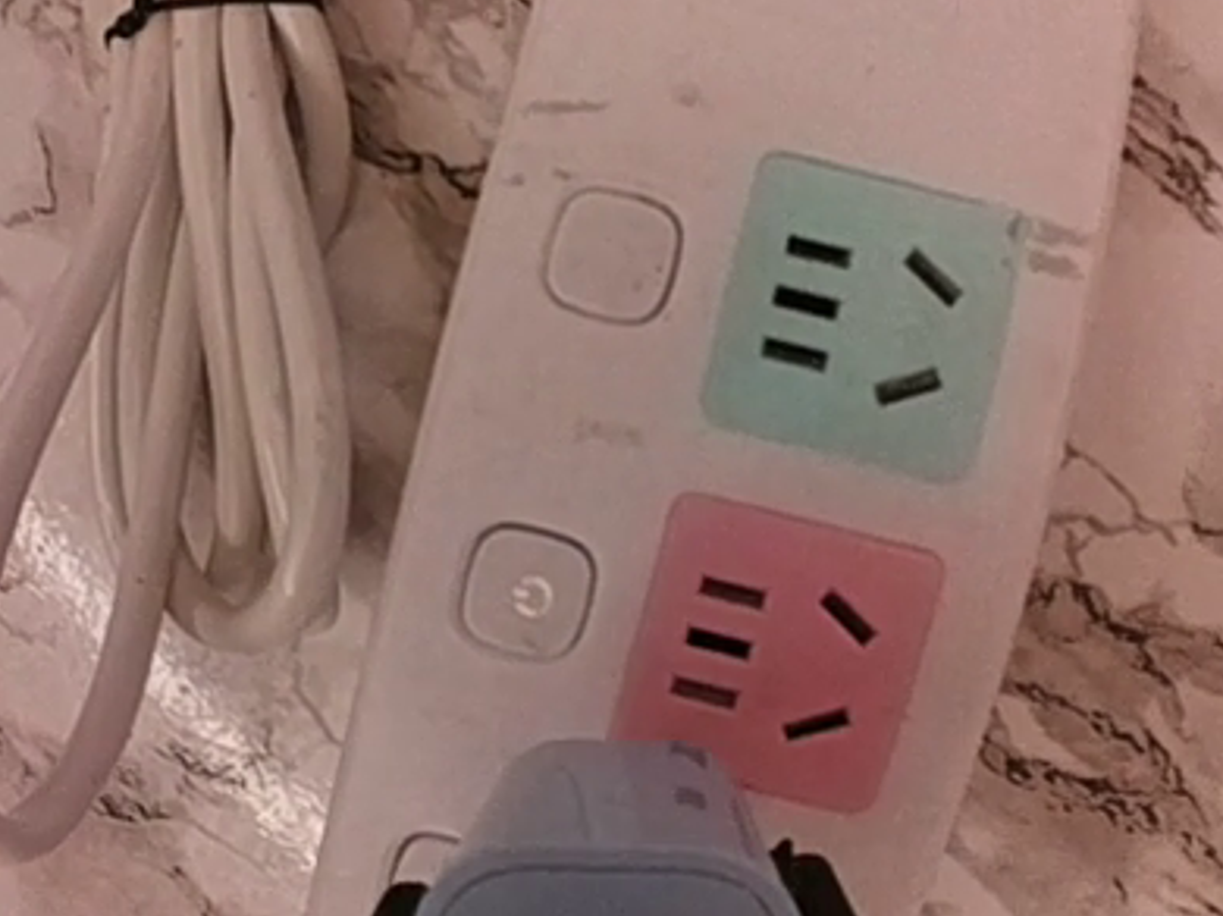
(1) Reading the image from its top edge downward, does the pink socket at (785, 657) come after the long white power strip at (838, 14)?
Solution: Yes
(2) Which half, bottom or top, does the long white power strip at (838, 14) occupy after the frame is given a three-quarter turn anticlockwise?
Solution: Bottom
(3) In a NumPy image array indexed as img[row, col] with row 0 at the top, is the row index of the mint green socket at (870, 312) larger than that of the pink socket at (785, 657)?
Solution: No
